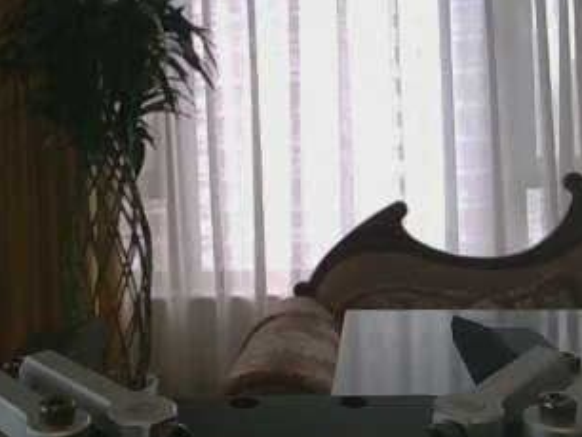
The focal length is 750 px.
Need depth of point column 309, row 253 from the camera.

10.2 feet

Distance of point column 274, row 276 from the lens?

10.3 feet

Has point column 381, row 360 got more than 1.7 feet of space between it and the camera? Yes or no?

yes

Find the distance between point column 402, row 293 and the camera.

7.4 feet

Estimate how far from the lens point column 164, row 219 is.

10.4 feet

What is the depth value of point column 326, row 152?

10.1 feet

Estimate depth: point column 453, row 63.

9.8 feet

